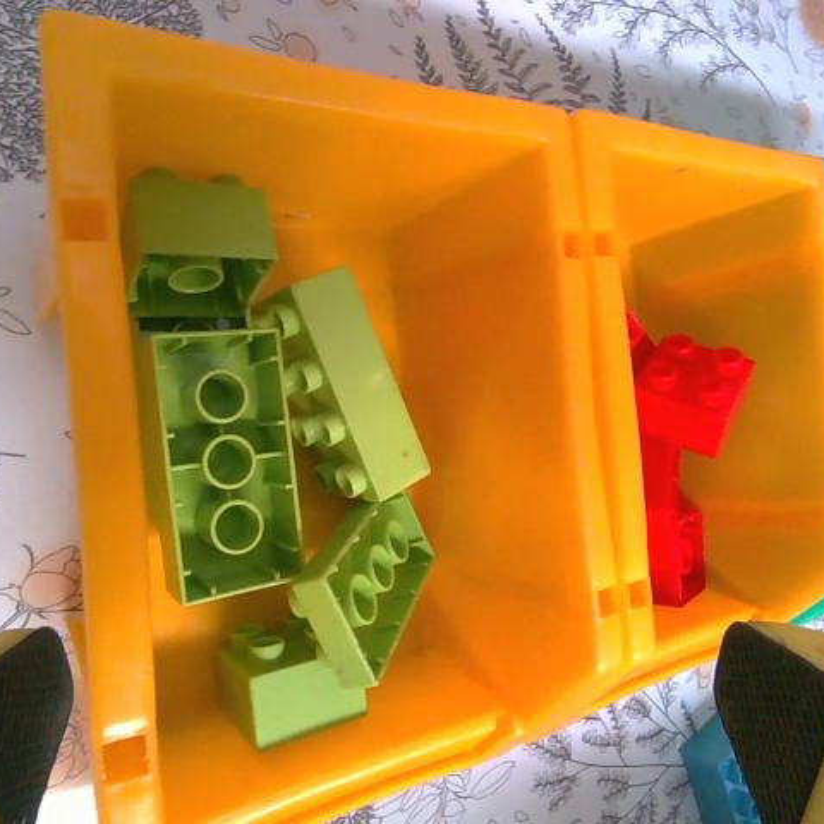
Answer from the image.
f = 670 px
Prompt: If you average the pixel positions of the small red lego @ [690, 385] and the lime green lego @ [344, 393], is the result to the right or left of the small red lego @ [690, 385]?
Response: left

Prompt: Pushing the small red lego @ [690, 385] from its right side in the image, would it travel toward the middle or the edge of the photo?
Response: the middle

Prompt: Once the image is turned upside down by a half-turn rotation, is the blue brick @ [718, 781] on the right or left of the lime green lego @ [344, 393]?
Response: left

Prompt: Sorting objects by depth in ascending order, with depth measured from the camera, which comes first, the lime green lego @ [344, 393] or the blue brick @ [718, 781]?
Response: the lime green lego

Prompt: If paint floods the photo upward from the bottom, does the blue brick @ [718, 781] stay clear of it longer than the lime green lego @ [344, 393]?
Response: no

